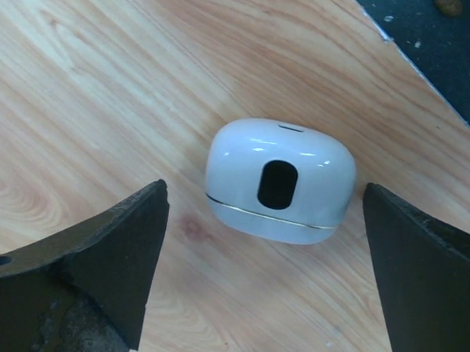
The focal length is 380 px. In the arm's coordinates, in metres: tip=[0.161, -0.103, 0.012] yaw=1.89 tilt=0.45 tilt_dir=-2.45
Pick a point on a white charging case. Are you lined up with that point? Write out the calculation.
White charging case: at (280, 167)
Going straight down, the gripper lands at: (266, 189)
Error right in the image ≈ 0.007 m
Error up in the image ≈ 0.021 m
Image right, in the arm's axes = (cos(yaw), sin(yaw)) = (cos(1.89), sin(1.89)) = (-0.314, 0.949)
Image up, in the arm's axes = (-sin(yaw), cos(yaw)) = (-0.949, -0.314)
Move = error right · image right + error up · image up = 0.007 · (-0.314, 0.949) + 0.021 · (-0.949, -0.314) = (-0.022, 0.000) m
New position = tip + move = (0.161, -0.103) + (-0.022, 0.000) = (0.139, -0.103) m
Length of the move = √((-0.022)² + 0.000²) = 0.022 m
Lined up (within 0.02 m)? 0.022 ≥ 0.02, so no
